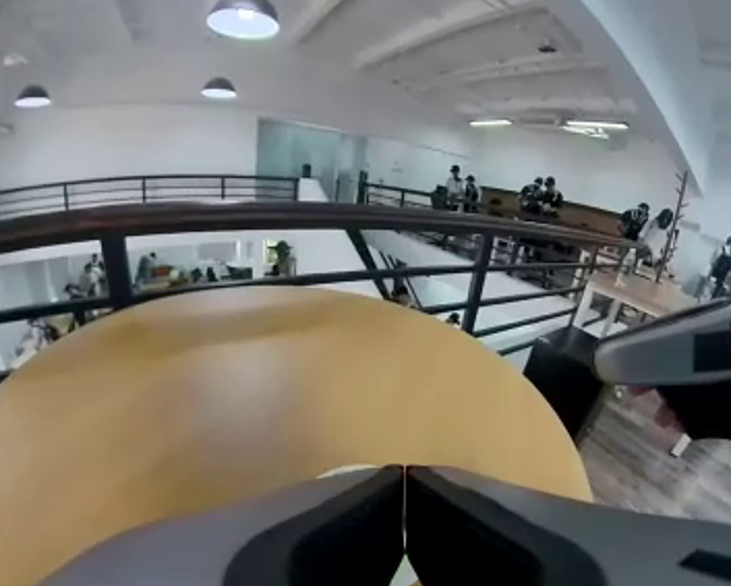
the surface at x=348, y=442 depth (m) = 0.40
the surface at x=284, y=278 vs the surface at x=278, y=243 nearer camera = surface at x=284, y=278
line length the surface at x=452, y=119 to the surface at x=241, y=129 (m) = 5.17
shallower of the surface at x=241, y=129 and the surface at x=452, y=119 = surface at x=241, y=129
